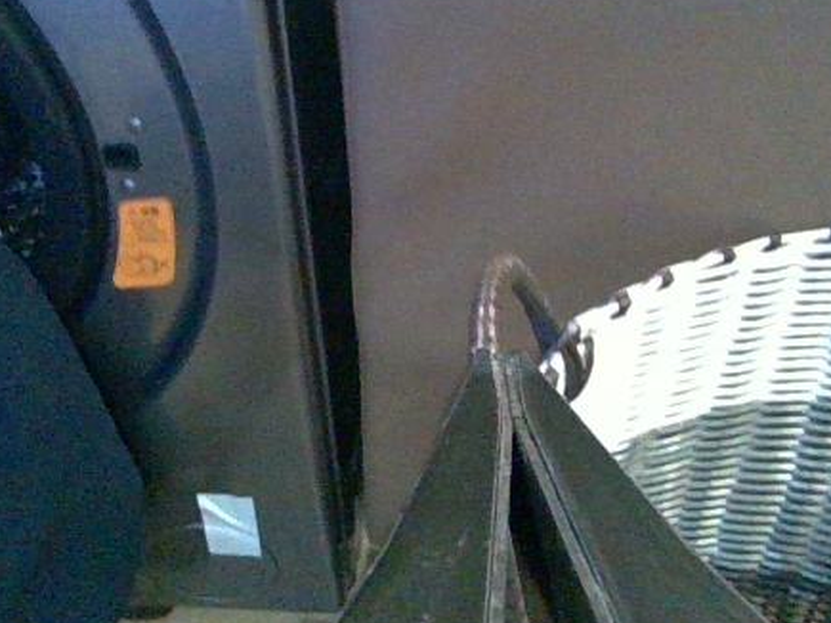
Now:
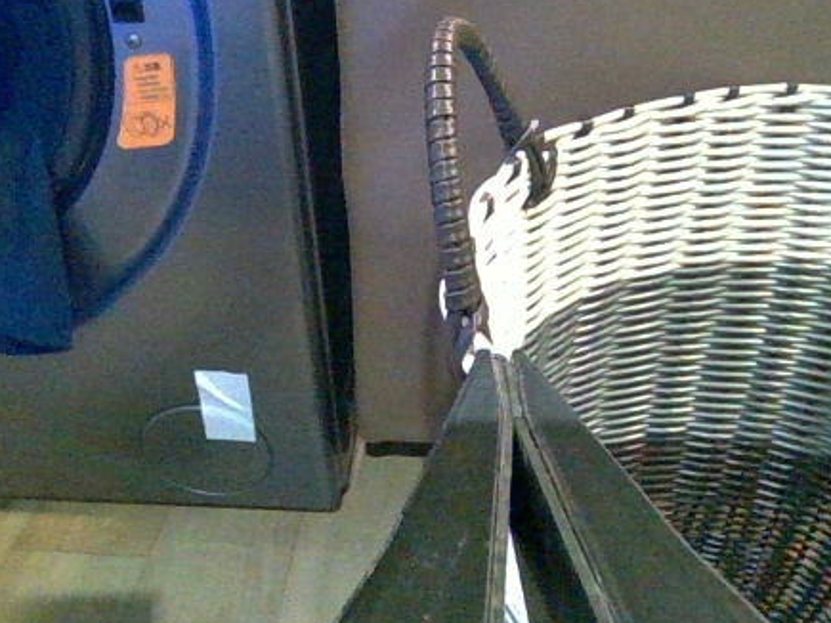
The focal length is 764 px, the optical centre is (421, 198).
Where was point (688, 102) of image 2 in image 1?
[728, 258]
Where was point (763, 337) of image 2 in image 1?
[793, 473]
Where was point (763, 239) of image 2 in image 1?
[796, 379]
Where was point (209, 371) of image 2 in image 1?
[212, 494]
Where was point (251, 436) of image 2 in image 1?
[256, 551]
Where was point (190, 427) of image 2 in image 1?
[192, 543]
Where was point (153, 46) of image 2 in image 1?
[150, 192]
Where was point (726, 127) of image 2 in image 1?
[765, 277]
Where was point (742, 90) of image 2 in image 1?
[783, 239]
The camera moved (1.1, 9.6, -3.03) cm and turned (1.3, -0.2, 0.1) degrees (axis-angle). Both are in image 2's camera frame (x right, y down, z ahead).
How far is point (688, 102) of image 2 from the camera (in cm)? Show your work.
Same point in image 1: (728, 258)
Lens distortion: small
Corrected for the turn = (728, 258) rotated by (-1.3, 0.2, -0.1) degrees = (732, 275)
Shift in y = 275 − 102 = 173 px
Pixels from centre = 275 − 198 = 77 px
Depth = (focal length × move down − pixels from centre × move ahead) / shift = (764 × 9.6 − 77 × (-3.03)) / 173 = (7334.4 − (-233.31)) / 173 = 7567.71 / 173 = 43.7 cm
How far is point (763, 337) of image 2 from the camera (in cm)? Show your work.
Same point in image 1: (793, 473)
Lens distortion: small
Corrected for the turn = (793, 473) rotated by (-1.3, 0.2, -0.1) degrees = (800, 493)
Shift in y = 493 − 337 = 156 px
Pixels from centre = 493 − 198 = 295 px
Depth = (focal length × move down − pixels from centre × move ahead) / shift = (764 × 9.6 − 295 × (-3.03)) / 156 = (7334.4 − (-893.85)) / 156 = 8228.25 / 156 = 52.7 cm
